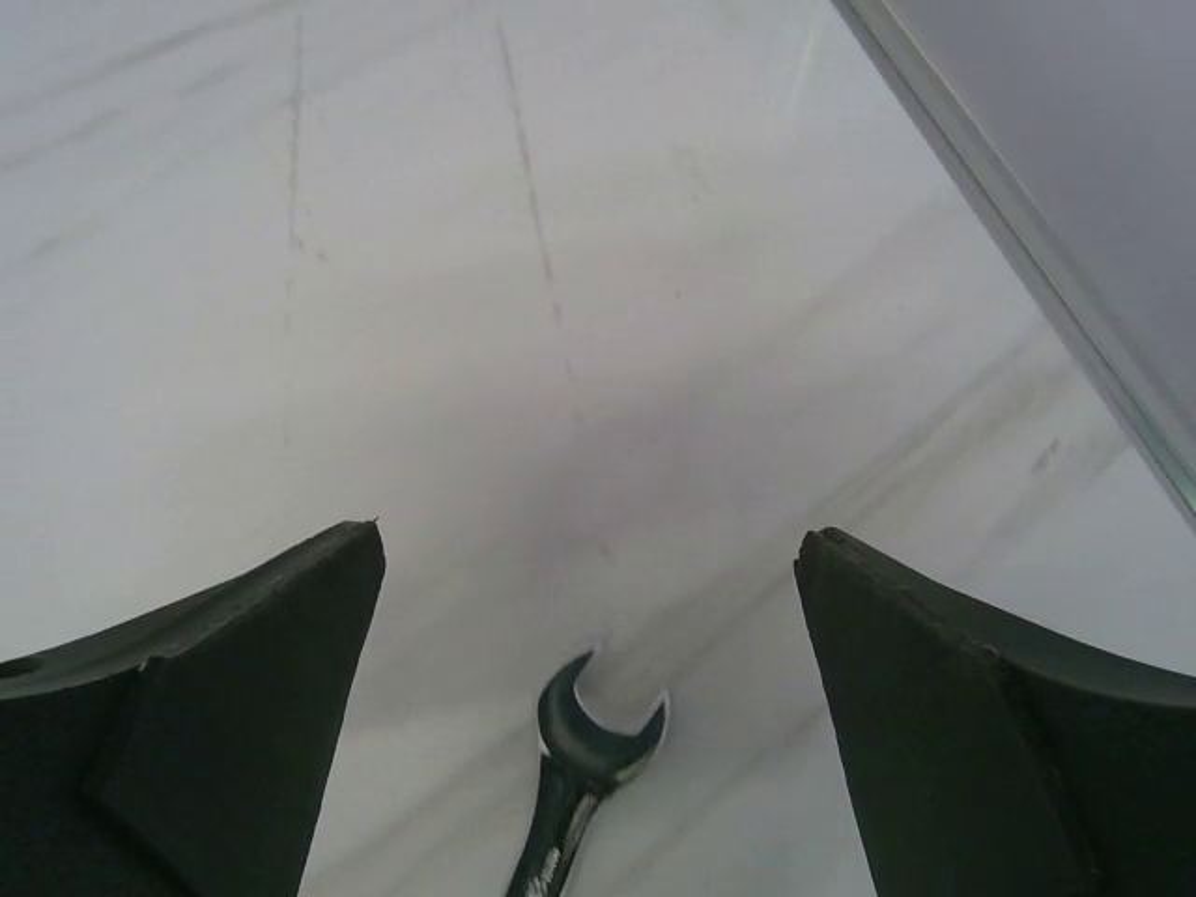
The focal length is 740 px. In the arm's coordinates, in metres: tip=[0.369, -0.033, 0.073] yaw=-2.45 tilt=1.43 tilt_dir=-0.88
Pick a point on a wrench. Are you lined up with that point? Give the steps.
Wrench: pixel (587, 757)
Where the gripper would land if it went straight down: (577, 642)
Error right in the picture ≈ 0.003 m
Error up in the picture ≈ -0.031 m
Picture right, in the arm's axes = (cos(yaw), sin(yaw)) = (cos(-2.45), sin(-2.45)) = (-0.770, -0.638)
Picture up, in the arm's axes = (-sin(yaw), cos(yaw)) = (0.638, -0.770)
Move = error right × picture right + error up × picture up = 0.003 × (-0.770, -0.638) + (-0.031) × (0.638, -0.770) = (-0.022, 0.022) m
Goal = tip + move = (0.369, -0.033) + (-0.022, 0.022) = (0.347, -0.011) m
Length of the move = √((-0.022)² + 0.022²) = 0.031 m
Lined up (within 0.02 m)? 0.031 ≥ 0.02, so no
